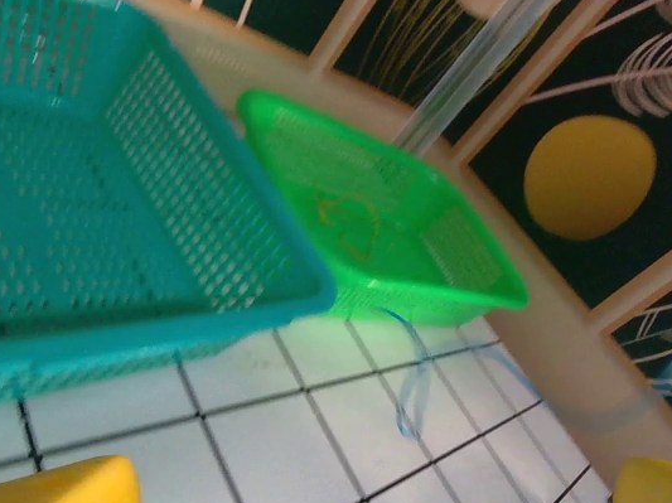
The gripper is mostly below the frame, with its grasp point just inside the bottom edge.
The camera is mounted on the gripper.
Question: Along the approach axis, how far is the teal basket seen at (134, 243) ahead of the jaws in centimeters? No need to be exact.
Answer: It's 31 cm.

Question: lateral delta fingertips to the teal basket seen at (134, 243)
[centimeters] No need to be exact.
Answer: From here, 19 cm to the left.

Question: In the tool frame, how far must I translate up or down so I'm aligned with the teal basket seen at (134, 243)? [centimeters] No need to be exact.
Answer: It's 6 cm down.

